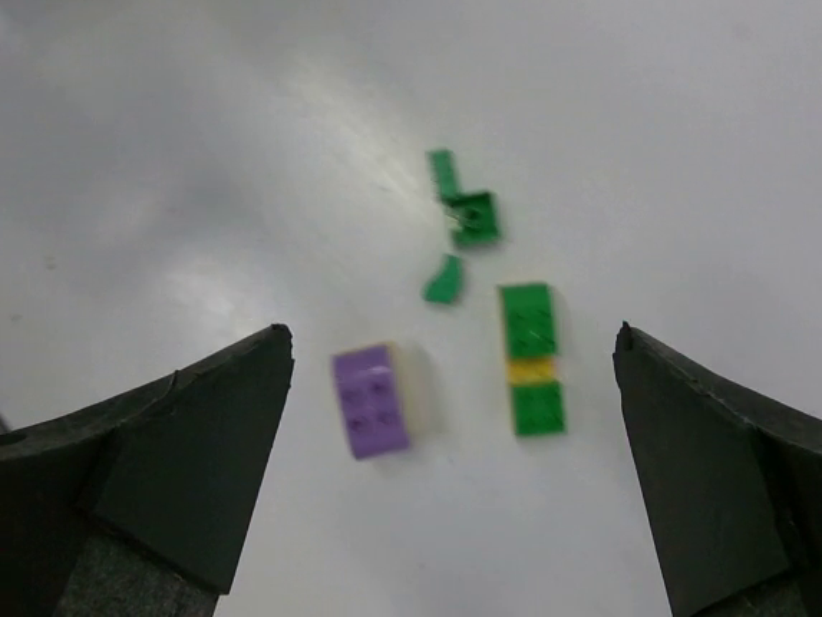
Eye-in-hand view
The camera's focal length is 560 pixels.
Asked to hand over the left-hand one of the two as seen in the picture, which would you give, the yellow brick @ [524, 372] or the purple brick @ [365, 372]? The purple brick.
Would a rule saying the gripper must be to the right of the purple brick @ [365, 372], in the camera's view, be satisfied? Yes.
